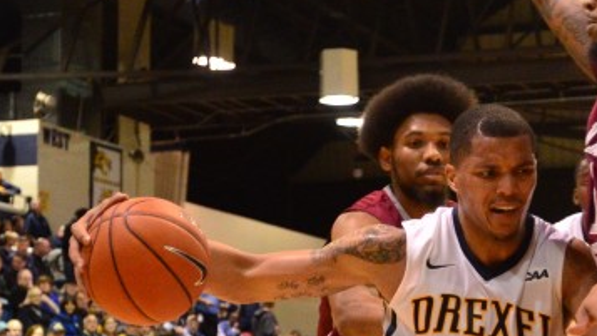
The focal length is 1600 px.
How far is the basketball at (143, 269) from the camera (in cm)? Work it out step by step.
Edge pixels: (78, 269), (208, 268)
Real span ≈ 28.6 cm
Span in pixels = √((208 - 78)² + (269 - 268)²) = 130 px
Depth = focal length · real span / span in pixels = 1600 · 28.6 / 130 = 352.0 cm
